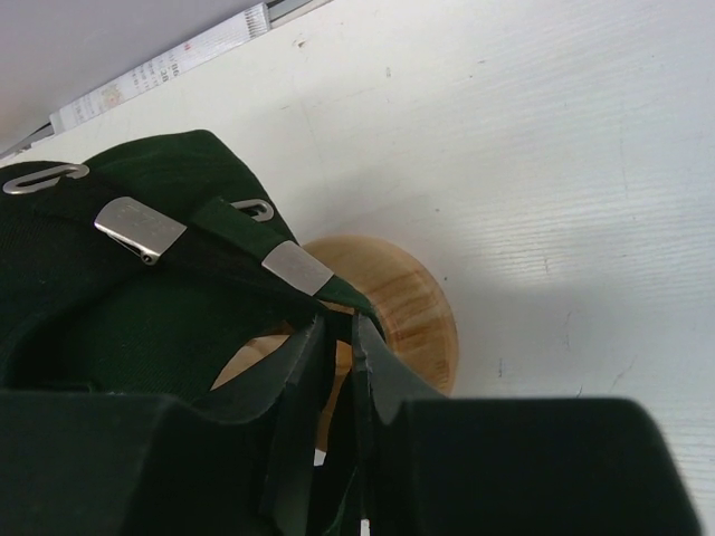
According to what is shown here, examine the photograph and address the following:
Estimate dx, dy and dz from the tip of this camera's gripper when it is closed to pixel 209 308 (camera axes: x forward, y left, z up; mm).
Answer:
(11, 48, 4)

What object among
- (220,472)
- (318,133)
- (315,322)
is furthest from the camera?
(318,133)

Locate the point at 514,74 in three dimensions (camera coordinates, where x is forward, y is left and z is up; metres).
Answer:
(0.264, -0.095, 0.122)

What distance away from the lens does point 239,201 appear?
0.610 feet

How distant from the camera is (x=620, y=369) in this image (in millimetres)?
241

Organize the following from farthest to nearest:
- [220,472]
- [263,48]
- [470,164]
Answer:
[263,48]
[470,164]
[220,472]

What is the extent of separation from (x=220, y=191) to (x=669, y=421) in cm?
25.6

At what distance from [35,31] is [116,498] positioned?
0.487 meters

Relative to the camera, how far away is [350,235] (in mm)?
313

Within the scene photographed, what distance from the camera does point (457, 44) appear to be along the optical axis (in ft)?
0.919

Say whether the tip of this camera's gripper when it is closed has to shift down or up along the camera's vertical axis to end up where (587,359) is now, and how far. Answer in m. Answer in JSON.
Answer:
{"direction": "down", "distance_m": 0.032}

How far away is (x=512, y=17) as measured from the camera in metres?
0.264

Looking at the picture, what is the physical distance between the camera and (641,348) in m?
0.236

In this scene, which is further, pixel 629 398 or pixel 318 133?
pixel 318 133

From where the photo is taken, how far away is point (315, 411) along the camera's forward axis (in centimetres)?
11.5

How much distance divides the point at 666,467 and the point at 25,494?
44mm

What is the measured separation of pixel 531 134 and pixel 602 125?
0.038 m

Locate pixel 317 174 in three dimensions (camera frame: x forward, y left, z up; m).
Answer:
(0.330, 0.030, 0.075)

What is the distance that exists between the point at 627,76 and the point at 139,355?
27.5 centimetres

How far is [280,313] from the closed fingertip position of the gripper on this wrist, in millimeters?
28

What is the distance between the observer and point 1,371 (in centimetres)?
13.0

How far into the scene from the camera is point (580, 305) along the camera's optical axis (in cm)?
25.0

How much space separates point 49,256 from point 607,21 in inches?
11.51

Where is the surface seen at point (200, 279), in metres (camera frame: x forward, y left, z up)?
(0.161, 0.058, -0.002)

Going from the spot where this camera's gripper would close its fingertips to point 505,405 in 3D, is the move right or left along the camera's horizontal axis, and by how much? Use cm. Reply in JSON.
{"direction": "right", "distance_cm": 1.8}

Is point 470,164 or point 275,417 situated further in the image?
point 470,164

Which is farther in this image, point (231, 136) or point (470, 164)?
point (231, 136)
